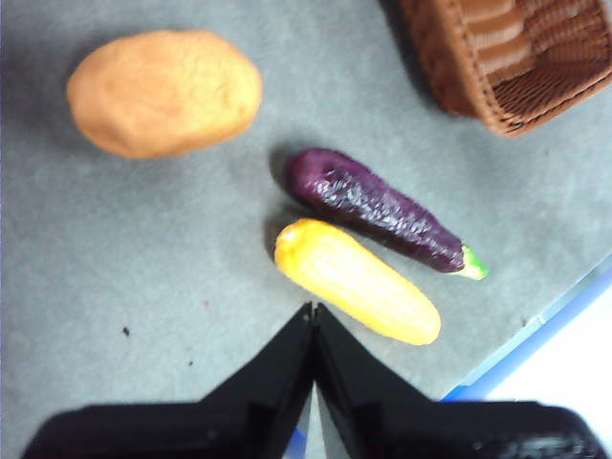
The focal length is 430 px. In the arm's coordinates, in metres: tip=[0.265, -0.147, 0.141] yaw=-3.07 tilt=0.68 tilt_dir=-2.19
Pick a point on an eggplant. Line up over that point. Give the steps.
Eggplant: at (323, 179)
Where the gripper would land: (209, 308)
Error right in the image ≈ 0.054 m
Error up in the image ≈ 0.072 m
Image right, in the arm's axes = (cos(yaw), sin(yaw)) = (cos(-3.07), sin(-3.07)) = (-0.997, -0.072)
Image up, in the arm's axes = (-sin(yaw), cos(yaw)) = (0.072, -0.997)
Move = error right * image right + error up * image up = 0.054 * (-0.997, -0.072) + 0.072 * (0.072, -0.997) = (-0.049, -0.076) m
Target = tip + move = (0.265, -0.147) + (-0.049, -0.076) = (0.216, -0.223) m
Length of the move = sqrt((-0.049)^2 + (-0.076)^2) = 0.090 m
Lined up before the move (within 0.02 m)? 0.090 >= 0.02, so no
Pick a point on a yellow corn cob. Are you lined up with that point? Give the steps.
Yellow corn cob: at (317, 255)
Where the gripper would land: (209, 308)
Error right in the image ≈ 0.049 m
Error up in the image ≈ 0.029 m
Image right, in the arm's axes = (cos(yaw), sin(yaw)) = (cos(-3.07), sin(-3.07)) = (-0.997, -0.072)
Image up, in the arm's axes = (-sin(yaw), cos(yaw)) = (0.072, -0.997)
Move = error right * image right + error up * image up = 0.049 * (-0.997, -0.072) + 0.029 * (0.072, -0.997) = (-0.047, -0.032) m
Target = tip + move = (0.265, -0.147) + (-0.047, -0.032) = (0.218, -0.179) m
Length of the move = sqrt((-0.047)^2 + (-0.032)^2) = 0.057 m
Lined up (within 0.02 m)? 0.057 >= 0.02, so no
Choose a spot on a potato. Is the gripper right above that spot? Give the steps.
Potato: at (158, 93)
Where the gripper would land: (209, 308)
Error right in the image ≈ -0.039 m
Error up in the image ≈ 0.093 m
Image right, in the arm's axes = (cos(yaw), sin(yaw)) = (cos(-3.07), sin(-3.07)) = (-0.997, -0.072)
Image up, in the arm's axes = (-sin(yaw), cos(yaw)) = (0.072, -0.997)
Move = error right * image right + error up * image up = -0.039 * (-0.997, -0.072) + 0.093 * (0.072, -0.997) = (0.046, -0.090) m
Target = tip + move = (0.265, -0.147) + (0.046, -0.090) = (0.311, -0.237) m
Length of the move = sqrt(0.046^2 + (-0.090)^2) = 0.101 m
Lined up (within 0.02 m)? 0.101 >= 0.02, so no
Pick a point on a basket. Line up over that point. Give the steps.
Basket: at (507, 62)
Where the gripper would land: (209, 308)
Error right in the image ≈ 0.247 m
Error up in the image ≈ 0.203 m
Image right, in the arm's axes = (cos(yaw), sin(yaw)) = (cos(-3.07), sin(-3.07)) = (-0.997, -0.072)
Image up, in the arm's axes = (-sin(yaw), cos(yaw)) = (0.072, -0.997)
Move = error right * image right + error up * image up = 0.247 * (-0.997, -0.072) + 0.203 * (0.072, -0.997) = (-0.232, -0.220) m
Target = tip + move = (0.265, -0.147) + (-0.232, -0.220) = (0.033, -0.367) m
Length of the move = sqrt((-0.232)^2 + (-0.220)^2) = 0.320 m
Lined up before the move (within 0.02 m)? 0.320 >= 0.02, so no
